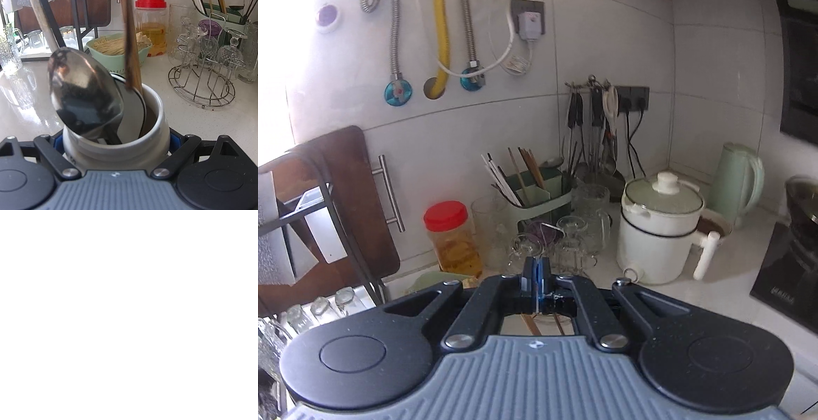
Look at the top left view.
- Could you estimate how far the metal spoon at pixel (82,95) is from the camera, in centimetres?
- 7.4 centimetres
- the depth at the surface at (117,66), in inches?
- 12.7 inches
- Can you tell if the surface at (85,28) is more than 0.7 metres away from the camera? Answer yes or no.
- No
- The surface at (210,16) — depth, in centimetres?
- 33.6 centimetres
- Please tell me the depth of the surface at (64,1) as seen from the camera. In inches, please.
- 14.6 inches
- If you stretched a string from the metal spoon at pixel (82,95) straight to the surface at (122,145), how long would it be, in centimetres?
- 3.3 centimetres
